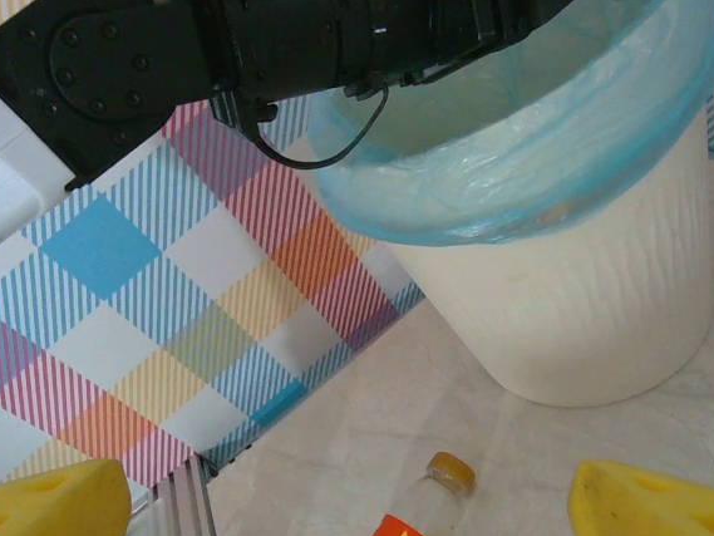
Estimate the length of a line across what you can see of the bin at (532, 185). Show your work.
True size ≈ 26.2 cm
Edge pixels: (320, 186), (707, 205)
Size in pixels = √((707 − 320)² + (205 − 186)²) = 387 px
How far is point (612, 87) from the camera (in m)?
0.232
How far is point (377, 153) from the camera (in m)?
0.296
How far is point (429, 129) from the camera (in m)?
0.468
